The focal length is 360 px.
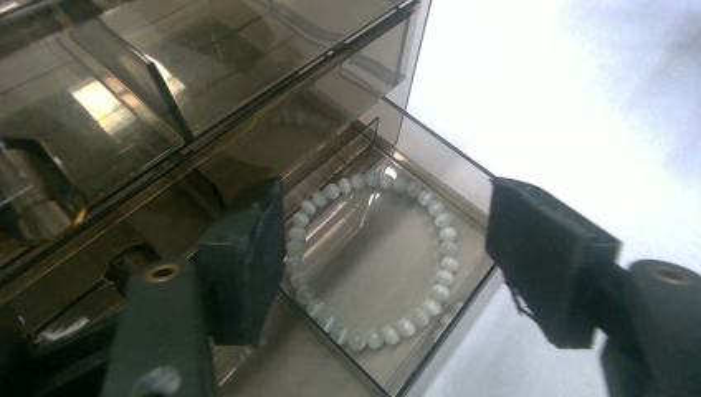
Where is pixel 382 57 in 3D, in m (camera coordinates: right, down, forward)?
(0.009, -0.041, 0.104)

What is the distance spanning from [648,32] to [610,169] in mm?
125

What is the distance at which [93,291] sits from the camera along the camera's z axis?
0.067m

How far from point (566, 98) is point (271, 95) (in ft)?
0.560

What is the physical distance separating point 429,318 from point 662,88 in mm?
188

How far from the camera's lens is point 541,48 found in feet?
0.678

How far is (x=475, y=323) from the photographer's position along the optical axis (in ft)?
0.405

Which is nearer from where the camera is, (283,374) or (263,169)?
(263,169)

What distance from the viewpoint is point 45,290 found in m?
0.061

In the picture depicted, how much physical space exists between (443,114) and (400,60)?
6.9cm

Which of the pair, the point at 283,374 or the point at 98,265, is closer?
the point at 98,265

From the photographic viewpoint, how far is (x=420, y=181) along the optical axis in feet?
0.482

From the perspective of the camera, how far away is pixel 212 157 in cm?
7.5

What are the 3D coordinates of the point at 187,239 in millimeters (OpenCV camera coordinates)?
(-35, 9, 77)

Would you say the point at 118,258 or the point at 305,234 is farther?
the point at 305,234

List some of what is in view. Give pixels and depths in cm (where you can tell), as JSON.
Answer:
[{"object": "smoky clear box", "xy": [207, 75]}, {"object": "drawer", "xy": [463, 240], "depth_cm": 13.7}]

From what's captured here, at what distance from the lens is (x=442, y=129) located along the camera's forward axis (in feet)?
0.558

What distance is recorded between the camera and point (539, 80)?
0.192 m
